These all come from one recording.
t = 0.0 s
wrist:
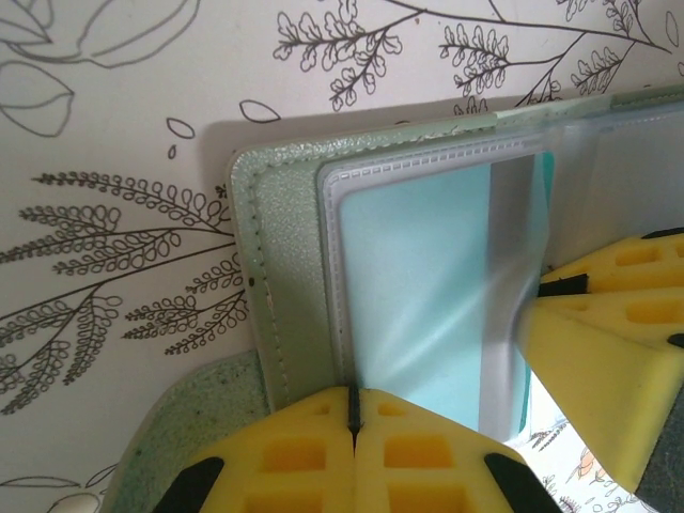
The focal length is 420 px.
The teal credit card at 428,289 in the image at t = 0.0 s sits nine centimetres from the camera.
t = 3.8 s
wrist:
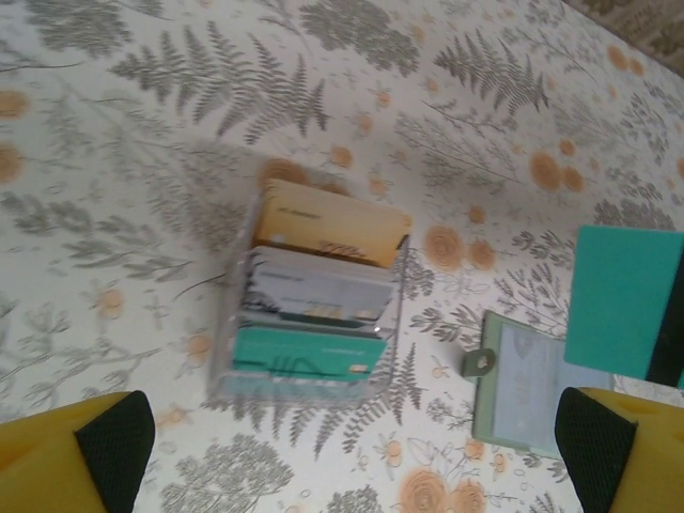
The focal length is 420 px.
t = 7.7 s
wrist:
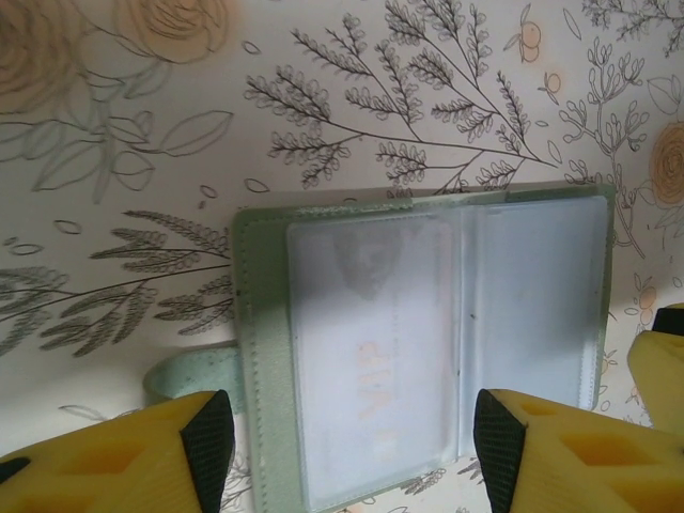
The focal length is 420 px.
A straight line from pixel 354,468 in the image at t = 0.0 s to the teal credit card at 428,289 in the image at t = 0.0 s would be four centimetres long.
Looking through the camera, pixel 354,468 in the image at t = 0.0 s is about six centimetres away.
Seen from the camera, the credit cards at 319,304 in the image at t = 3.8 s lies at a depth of twenty-five centimetres.
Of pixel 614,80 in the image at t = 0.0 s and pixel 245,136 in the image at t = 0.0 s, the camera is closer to pixel 245,136 in the image at t = 0.0 s.
